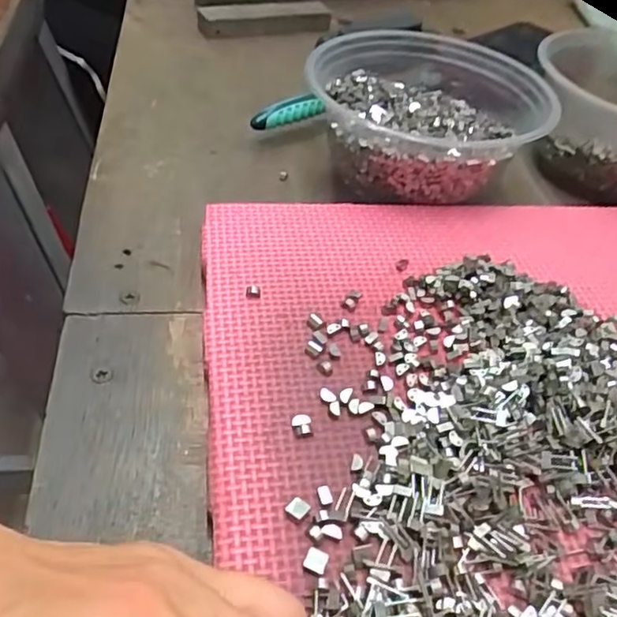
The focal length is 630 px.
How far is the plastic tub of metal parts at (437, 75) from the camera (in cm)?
36.5
